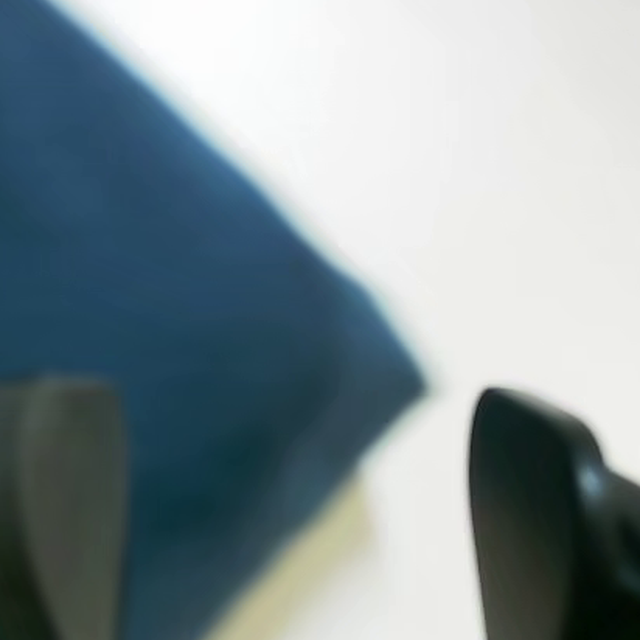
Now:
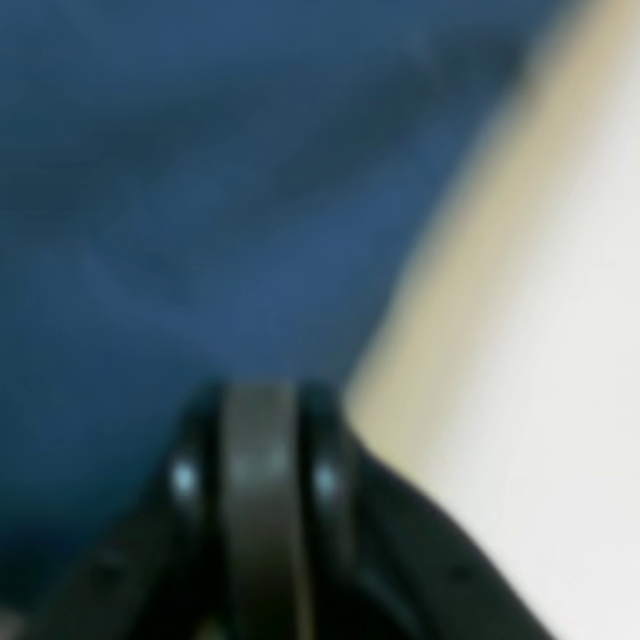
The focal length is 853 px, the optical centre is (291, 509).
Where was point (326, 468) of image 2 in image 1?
moved
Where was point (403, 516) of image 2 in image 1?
on the gripper
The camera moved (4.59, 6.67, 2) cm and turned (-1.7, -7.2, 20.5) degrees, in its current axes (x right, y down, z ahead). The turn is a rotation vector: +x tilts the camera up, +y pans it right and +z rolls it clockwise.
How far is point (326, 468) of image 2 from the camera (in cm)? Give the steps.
Same point in image 1: it moved, so can't triangulate
Depth by eye ≈ 9.1 cm
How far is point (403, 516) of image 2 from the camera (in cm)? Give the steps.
Same point in image 1: it moves with the camera, so can't triangulate
Depth by eye ≈ 9.2 cm
